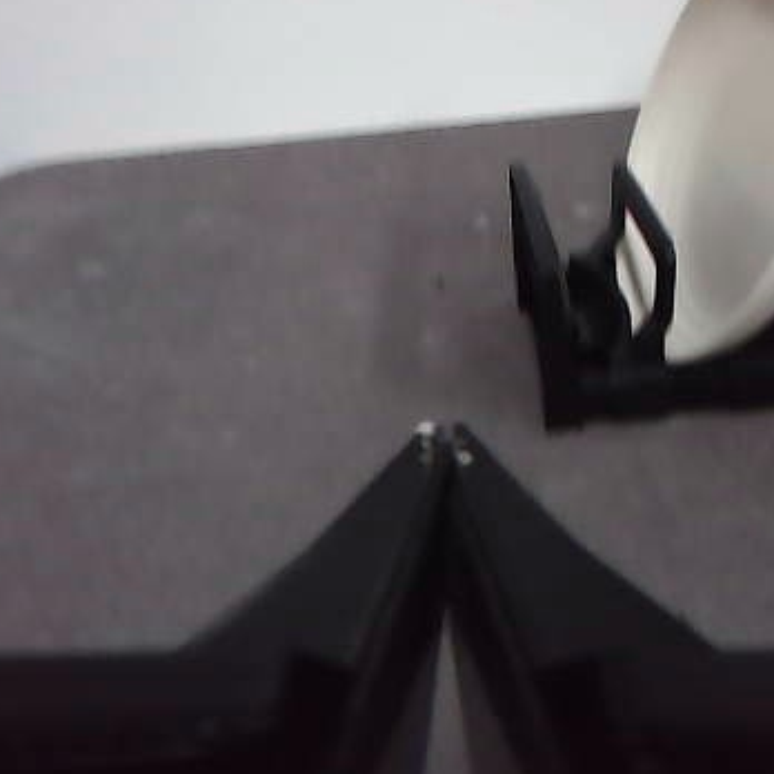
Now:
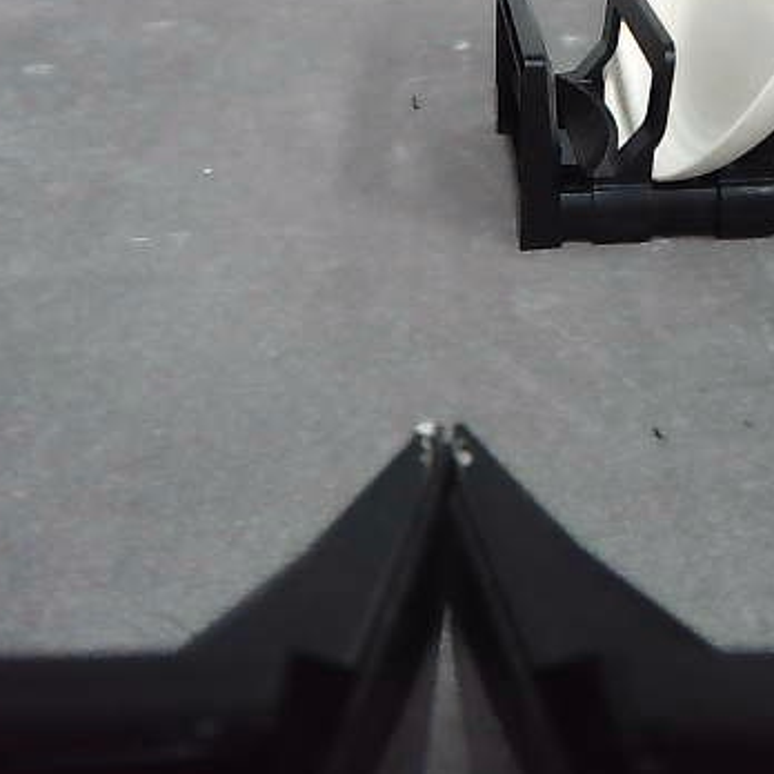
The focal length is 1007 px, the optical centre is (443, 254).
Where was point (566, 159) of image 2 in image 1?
[583, 339]
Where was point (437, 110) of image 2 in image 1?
[461, 289]
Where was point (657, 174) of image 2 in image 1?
[669, 357]
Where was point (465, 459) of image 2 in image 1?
on the gripper
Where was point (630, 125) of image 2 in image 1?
[642, 308]
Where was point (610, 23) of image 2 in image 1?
[617, 211]
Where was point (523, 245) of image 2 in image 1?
[548, 428]
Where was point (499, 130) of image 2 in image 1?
[520, 309]
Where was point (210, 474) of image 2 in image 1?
hidden
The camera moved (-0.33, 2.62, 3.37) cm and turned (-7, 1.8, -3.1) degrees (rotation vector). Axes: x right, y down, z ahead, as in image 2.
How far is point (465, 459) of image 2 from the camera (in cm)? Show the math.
In image 1: it moves with the camera, so can't triangulate
Depth: about 11.8 cm
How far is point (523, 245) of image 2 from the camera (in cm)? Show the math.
In image 1: (548, 428)
Lens distortion: small
Corrected for the turn = (548, 428) rotated by (7, -1.8, 3.1) degrees = (509, 308)
Shift in y = 308 - 245 = 63 px
Pixels from centre = 308 - 254 = 54 px
Depth = (focal length * move down - pixels from centre * move ahead) / shift = (1007 * 2.62 - 54 * 3.37) / 63 = (2638.34 - 181.98) / 63 = 2456.36 / 63 = 39.0 cm
